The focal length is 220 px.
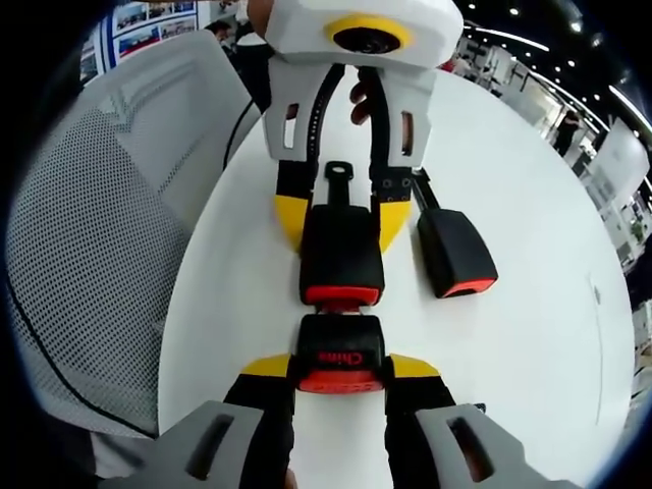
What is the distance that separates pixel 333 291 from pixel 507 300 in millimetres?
172

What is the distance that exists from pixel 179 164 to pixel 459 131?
479 mm

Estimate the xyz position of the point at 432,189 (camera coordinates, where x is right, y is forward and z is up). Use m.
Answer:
(0.111, 0.218, 0.071)

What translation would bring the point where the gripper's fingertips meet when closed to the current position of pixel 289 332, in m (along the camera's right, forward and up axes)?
(-0.033, 0.012, 0.009)

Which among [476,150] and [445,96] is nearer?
[476,150]

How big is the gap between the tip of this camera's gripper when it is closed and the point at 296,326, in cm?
3.4

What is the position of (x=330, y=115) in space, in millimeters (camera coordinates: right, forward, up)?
(-4, 292, 217)

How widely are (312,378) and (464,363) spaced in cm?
11.7

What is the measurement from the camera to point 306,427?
0.10m

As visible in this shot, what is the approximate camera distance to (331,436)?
102 mm

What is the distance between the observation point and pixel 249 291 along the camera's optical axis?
14.9 centimetres

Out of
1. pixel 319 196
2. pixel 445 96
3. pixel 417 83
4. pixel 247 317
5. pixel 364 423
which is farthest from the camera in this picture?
pixel 445 96

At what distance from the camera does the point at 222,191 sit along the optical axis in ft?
0.65

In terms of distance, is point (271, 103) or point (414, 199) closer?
point (271, 103)

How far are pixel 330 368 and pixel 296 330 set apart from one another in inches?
1.75

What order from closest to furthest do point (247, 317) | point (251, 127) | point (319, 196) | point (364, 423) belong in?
1. point (364, 423)
2. point (247, 317)
3. point (319, 196)
4. point (251, 127)

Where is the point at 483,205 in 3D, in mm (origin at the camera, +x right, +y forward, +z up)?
(186, 217, 60)

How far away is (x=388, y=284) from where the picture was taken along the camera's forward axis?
0.521 ft

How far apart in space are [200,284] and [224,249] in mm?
36

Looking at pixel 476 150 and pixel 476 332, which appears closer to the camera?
pixel 476 332

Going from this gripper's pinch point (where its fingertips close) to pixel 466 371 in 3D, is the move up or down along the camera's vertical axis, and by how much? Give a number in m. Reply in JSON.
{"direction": "down", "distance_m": 0.029}

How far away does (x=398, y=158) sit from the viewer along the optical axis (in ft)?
0.39

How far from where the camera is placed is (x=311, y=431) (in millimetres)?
104

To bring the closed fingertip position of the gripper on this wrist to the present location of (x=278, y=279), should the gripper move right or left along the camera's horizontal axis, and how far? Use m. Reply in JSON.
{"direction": "left", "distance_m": 0.044}

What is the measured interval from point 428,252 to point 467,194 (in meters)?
0.13

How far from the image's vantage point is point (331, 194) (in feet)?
0.59

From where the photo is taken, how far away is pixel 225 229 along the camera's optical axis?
17.4 centimetres
